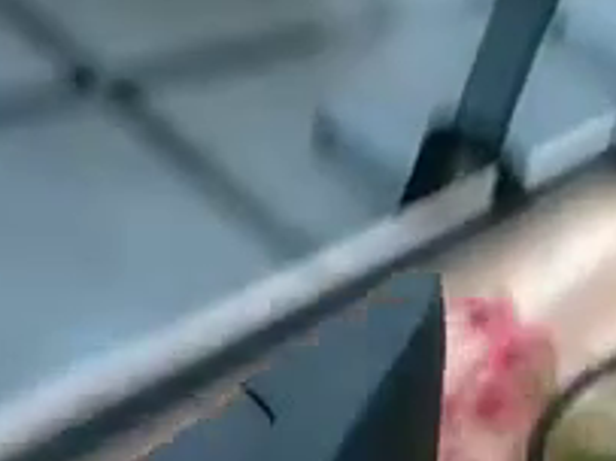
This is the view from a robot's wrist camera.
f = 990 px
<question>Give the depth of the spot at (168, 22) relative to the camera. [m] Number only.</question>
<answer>2.60</answer>
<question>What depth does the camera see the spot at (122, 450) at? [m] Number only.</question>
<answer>0.47</answer>
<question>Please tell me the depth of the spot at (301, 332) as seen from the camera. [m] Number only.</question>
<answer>0.55</answer>
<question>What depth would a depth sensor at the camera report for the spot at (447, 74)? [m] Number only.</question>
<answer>2.70</answer>
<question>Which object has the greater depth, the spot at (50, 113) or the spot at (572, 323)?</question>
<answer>spot at (50, 113)</answer>
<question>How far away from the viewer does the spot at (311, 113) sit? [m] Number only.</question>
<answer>2.40</answer>
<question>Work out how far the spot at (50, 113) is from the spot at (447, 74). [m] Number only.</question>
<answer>1.06</answer>
